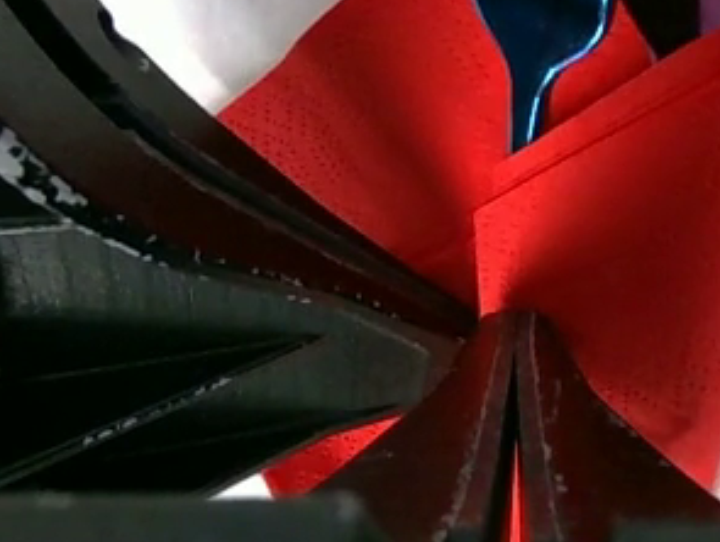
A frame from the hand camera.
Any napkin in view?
yes
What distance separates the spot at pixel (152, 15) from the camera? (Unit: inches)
8.2
